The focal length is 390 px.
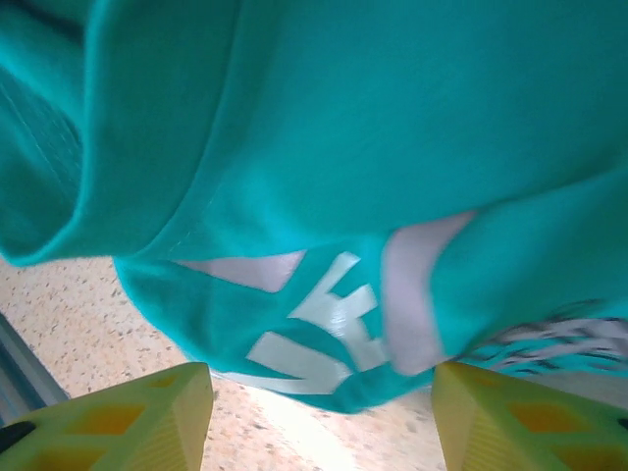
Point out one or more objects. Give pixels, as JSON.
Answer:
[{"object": "printed hem", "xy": [334, 335]}]

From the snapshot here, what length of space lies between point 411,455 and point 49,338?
240 millimetres

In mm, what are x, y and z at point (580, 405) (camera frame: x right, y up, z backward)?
(48, -30, -68)

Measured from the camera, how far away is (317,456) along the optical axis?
162mm

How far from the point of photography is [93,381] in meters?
0.227

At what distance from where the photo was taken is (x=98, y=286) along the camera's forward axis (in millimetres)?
246

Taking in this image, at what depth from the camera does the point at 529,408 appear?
0.233ft

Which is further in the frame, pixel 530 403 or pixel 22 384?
pixel 22 384

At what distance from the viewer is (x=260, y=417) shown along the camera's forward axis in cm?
17.7

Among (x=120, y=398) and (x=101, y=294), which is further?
(x=101, y=294)

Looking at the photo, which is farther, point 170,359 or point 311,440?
point 170,359

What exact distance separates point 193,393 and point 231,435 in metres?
0.115

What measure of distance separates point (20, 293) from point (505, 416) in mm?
330

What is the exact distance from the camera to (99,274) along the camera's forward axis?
0.248 meters

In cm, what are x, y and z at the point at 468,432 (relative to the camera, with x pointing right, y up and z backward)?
(3.0, -3.7, -7.4)

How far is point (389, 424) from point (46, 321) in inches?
9.39

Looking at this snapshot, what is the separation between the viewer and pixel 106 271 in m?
0.245

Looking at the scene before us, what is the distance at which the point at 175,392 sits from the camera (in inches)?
2.96
